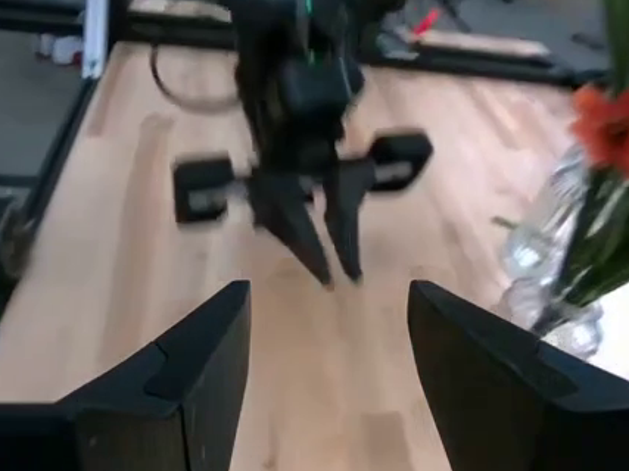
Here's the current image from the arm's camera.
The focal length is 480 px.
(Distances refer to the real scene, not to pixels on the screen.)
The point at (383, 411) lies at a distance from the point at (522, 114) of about 541 mm.
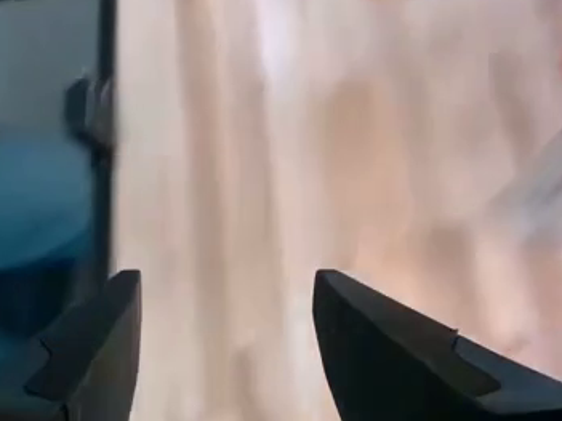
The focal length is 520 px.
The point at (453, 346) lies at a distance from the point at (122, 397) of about 52 mm.
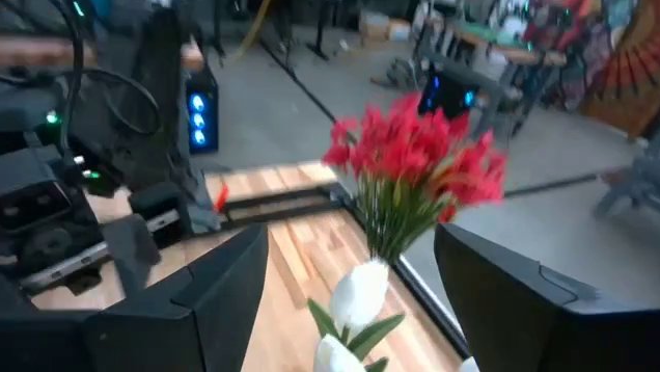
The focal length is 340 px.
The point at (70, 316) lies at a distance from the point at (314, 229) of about 670 mm.
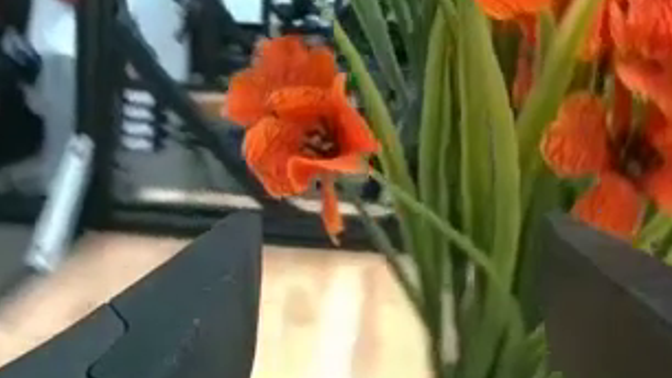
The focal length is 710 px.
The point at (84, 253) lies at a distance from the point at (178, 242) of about 97 mm.
